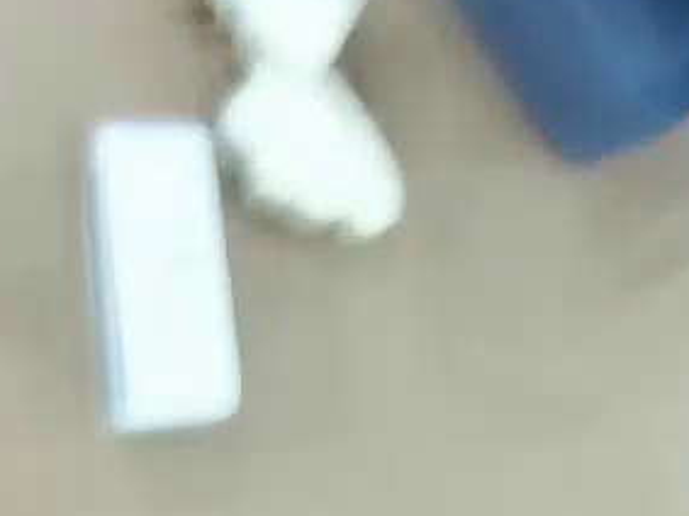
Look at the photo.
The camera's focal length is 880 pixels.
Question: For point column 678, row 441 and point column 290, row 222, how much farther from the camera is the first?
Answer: About 7.7 centimetres

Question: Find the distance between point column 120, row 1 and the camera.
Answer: About 45.4 centimetres

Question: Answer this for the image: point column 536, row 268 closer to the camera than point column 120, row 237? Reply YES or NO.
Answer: NO

